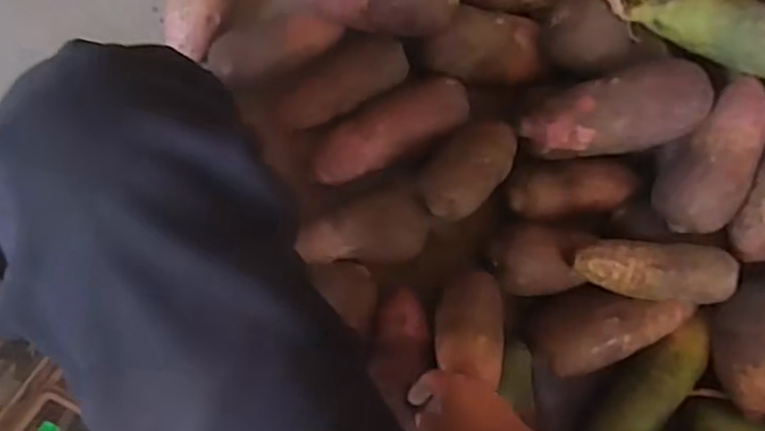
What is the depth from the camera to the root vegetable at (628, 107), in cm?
64.6
